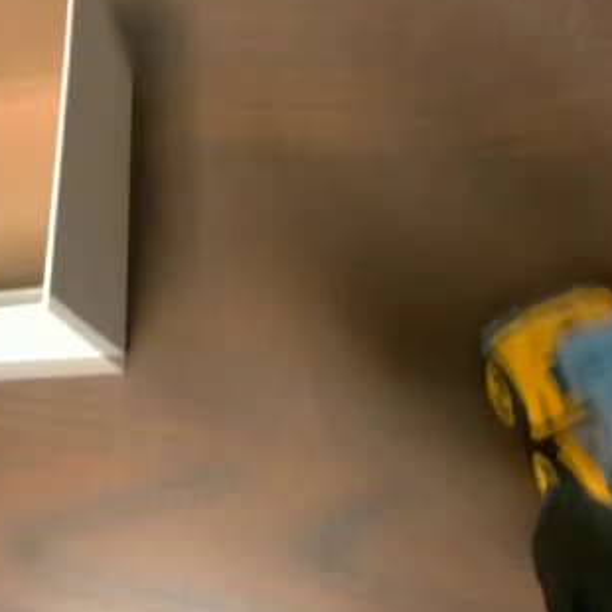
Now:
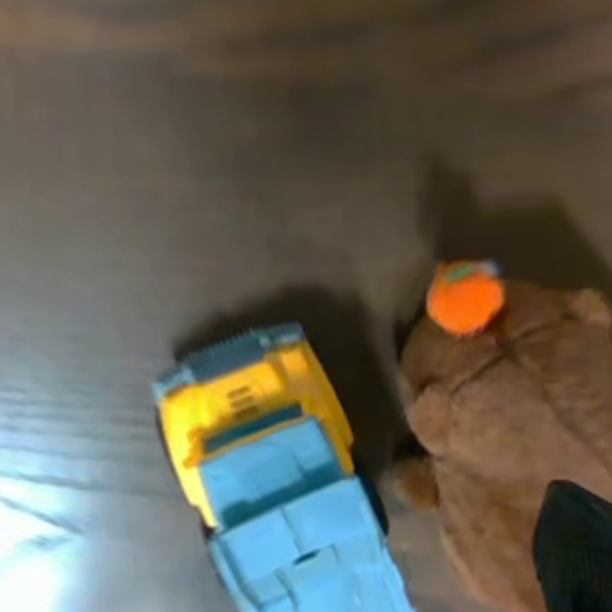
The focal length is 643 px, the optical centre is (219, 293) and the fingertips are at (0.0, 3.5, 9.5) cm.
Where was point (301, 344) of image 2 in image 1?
[603, 295]
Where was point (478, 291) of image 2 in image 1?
out of view
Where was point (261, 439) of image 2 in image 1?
[601, 331]
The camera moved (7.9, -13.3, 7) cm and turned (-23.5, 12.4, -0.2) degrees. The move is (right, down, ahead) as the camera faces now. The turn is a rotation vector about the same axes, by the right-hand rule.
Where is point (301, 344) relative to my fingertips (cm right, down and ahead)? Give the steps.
Match in image 1: (603, 295)
Lens distortion: small
With the camera's turn undone = (603, 295) rotated by (23.5, -12.4, 0.2) degrees = (455, 30)
Parallax in y = 30 - 344 = -314 px
Pixels from centre = 30 - 293 = -263 px
Depth = (focal length * move down - pixels from centre * move ahead) / parallax = (643 * (-13.3) - (-263) * 7) / (-314) = (-8551.9 - (-1841)) / (-314) = -6710.9 / (-314) = 21.4 cm
Right of the camera = (x - centre x) * depth / focal length = (301 - 219) * 21.4 / 643 = 2.7 cm
Down from the camera = (y - centre y) * depth / focal length = (344 - 293) * 21.4 / 643 = 1.7 cm
Offset = (right, down, depth) - fingertips = (2.7, 1.7, 21.4) - (0.0, 3.5, 9.5) = (2.7, -1.8, 11.9) cm
Between the fingers? no
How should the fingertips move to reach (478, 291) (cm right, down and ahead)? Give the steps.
Match in image 1: out of view, so can't triangulate
Estimated depth ≈ 20.0 cm
Right of the camera = (x - centre x) * depth / focal length = (478 - 219) * 20.0 / 643 = 8.1 cm
Down from the camera = (y - centre y) * depth / focal length = (291 - 293) * 20.0 / 643 = -0.1 cm
Offset = (right, down, depth) - fingertips = (8.1, -0.1, 20.0) - (0.0, 3.5, 9.5) = (8.1, -3.6, 10.5) cm
Between the fingers? no
